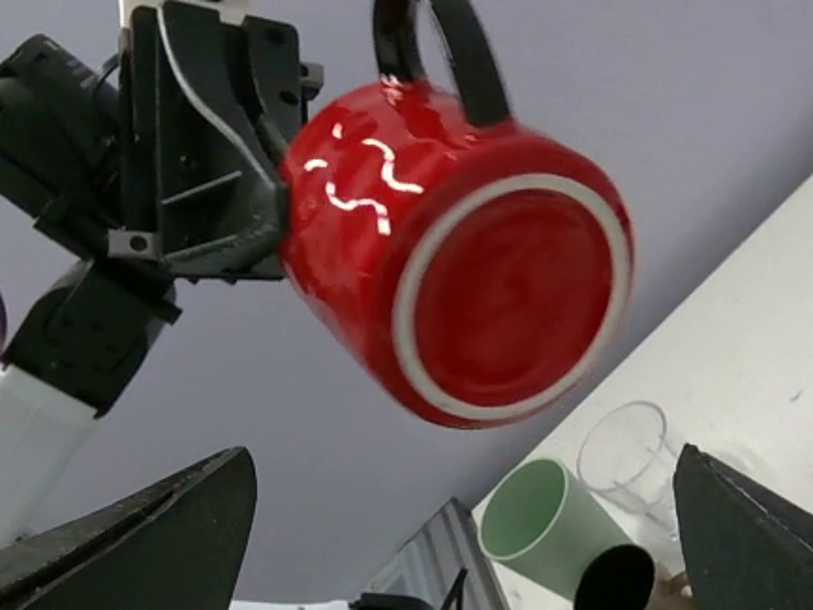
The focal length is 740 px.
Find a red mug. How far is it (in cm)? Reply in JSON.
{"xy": [459, 244], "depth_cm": 18.3}
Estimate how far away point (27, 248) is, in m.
0.652
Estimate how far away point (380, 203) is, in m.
0.185
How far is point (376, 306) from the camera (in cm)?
18.4
